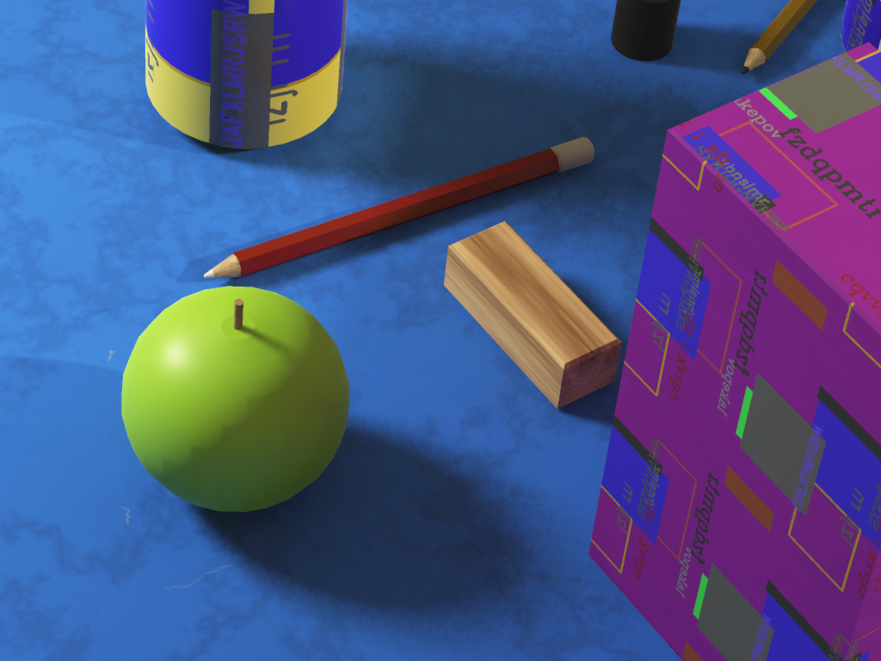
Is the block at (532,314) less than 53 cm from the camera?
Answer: no
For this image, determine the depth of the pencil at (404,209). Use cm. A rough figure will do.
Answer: 88 cm
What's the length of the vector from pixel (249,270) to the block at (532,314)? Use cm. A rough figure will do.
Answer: 9 cm
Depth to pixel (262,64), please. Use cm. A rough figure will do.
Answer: 87 cm
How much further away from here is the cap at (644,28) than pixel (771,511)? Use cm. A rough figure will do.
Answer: 24 cm
